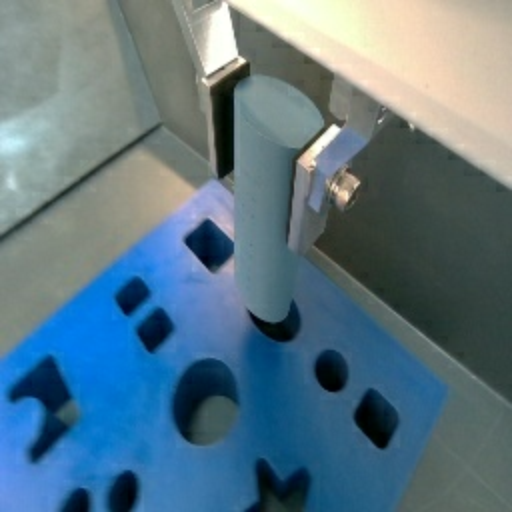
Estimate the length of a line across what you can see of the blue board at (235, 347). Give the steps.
Real size ≈ 26.8 cm
Edge pixels: (19, 347), (401, 347)
Size in the image = 401 - 19 = 382 px
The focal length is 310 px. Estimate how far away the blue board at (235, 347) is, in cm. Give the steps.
Distance = focal length * real size / size in the image = 310 * 26.8 / 382 = 21.7 cm
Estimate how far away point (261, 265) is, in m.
0.16
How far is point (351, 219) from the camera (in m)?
0.28
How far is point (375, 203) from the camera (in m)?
0.27
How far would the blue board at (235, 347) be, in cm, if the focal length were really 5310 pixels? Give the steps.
Distance = focal length * real size / size in the image = 5310 * 26.8 / 382 = 372.5 cm
